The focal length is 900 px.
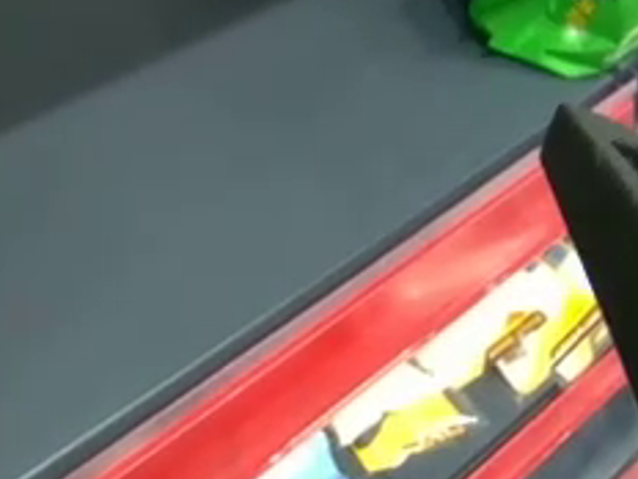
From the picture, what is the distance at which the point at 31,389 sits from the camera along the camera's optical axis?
0.286 meters

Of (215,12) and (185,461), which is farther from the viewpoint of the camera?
(215,12)

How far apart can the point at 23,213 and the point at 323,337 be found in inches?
4.78

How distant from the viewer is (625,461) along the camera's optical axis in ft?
4.126

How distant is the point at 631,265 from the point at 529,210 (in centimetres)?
29.0

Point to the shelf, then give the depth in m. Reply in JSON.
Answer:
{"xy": [169, 251], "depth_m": 0.333}

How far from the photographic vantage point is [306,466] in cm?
71.7

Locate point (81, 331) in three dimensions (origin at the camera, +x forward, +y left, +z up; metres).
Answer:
(0.304, 0.081, -0.032)

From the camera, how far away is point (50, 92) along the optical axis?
1.265 feet

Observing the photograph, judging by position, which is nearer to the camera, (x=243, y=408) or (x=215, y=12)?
(x=243, y=408)

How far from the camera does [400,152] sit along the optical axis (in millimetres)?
384

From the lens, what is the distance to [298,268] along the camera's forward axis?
13.19 inches

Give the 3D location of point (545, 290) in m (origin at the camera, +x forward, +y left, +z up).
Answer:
(0.830, -0.185, -0.042)

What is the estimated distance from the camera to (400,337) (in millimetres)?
369

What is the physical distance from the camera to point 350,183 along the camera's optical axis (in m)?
0.368

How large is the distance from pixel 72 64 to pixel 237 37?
0.080 m

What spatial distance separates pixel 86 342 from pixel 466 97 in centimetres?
20.4

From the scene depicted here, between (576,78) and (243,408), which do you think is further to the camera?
(576,78)
